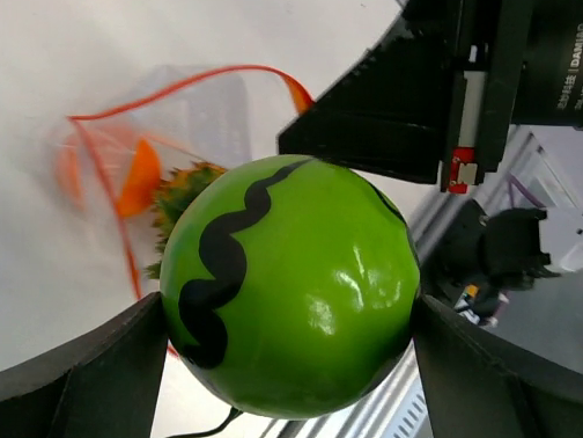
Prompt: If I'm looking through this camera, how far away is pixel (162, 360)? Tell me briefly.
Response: From where the picture was taken, pixel (162, 360) is about 8.8 centimetres away.

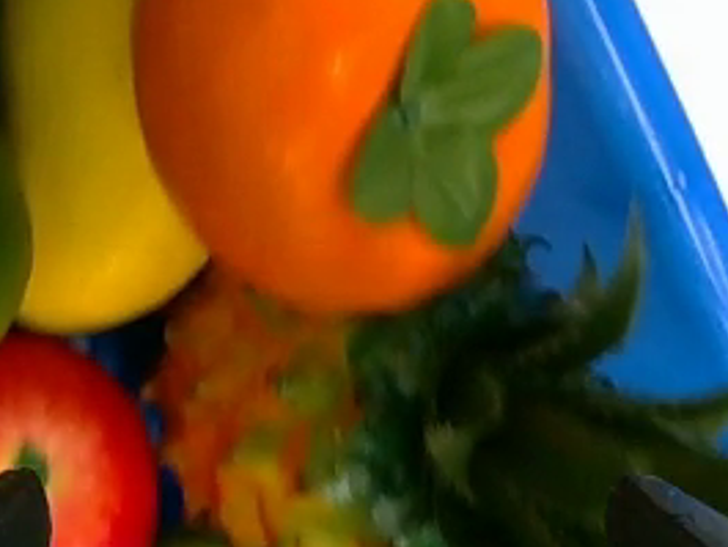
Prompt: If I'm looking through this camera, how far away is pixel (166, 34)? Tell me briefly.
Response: From where the picture was taken, pixel (166, 34) is about 17.6 centimetres away.

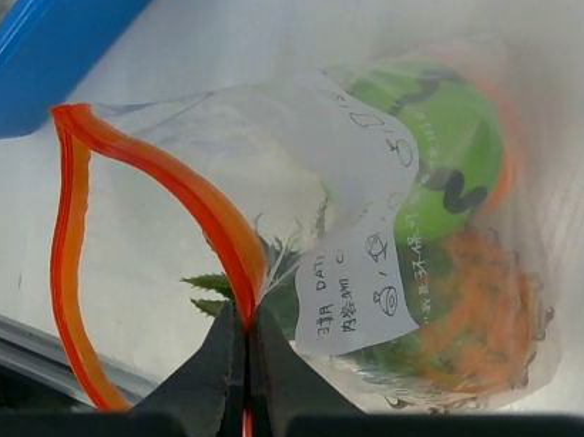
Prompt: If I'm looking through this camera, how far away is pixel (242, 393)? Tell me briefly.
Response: From where the picture was taken, pixel (242, 393) is about 9.1 centimetres away.

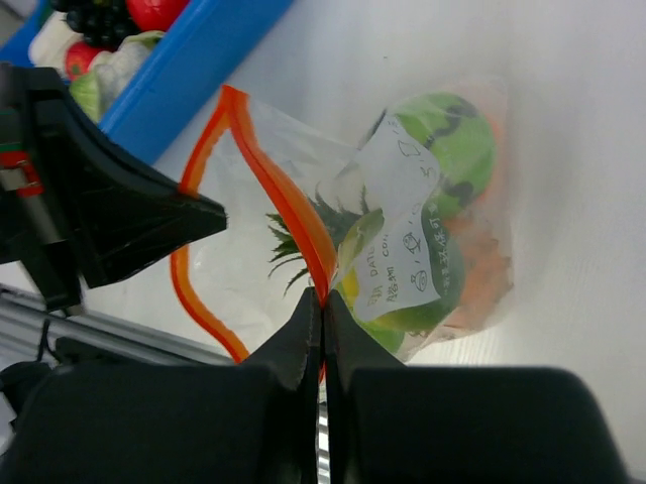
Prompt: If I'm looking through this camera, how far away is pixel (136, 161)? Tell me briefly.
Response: From where the picture was taken, pixel (136, 161) is about 20.8 centimetres away.

